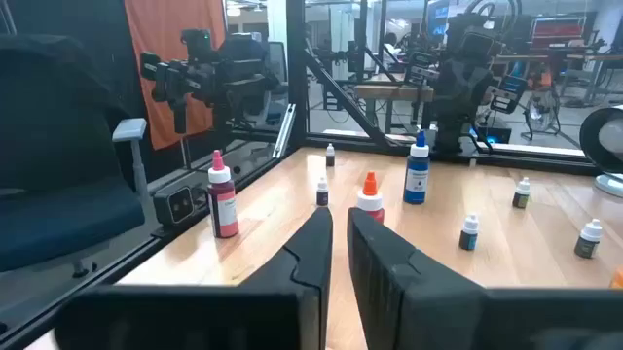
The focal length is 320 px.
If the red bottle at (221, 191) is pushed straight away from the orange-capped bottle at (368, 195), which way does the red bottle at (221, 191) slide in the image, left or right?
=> left
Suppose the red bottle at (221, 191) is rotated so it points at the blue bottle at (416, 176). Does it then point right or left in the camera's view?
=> right
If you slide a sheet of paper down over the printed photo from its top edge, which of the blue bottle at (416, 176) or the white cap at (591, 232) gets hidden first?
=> the blue bottle
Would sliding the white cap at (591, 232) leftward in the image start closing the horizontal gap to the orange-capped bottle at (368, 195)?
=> yes
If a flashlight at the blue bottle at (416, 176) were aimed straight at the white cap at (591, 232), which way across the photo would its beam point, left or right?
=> right
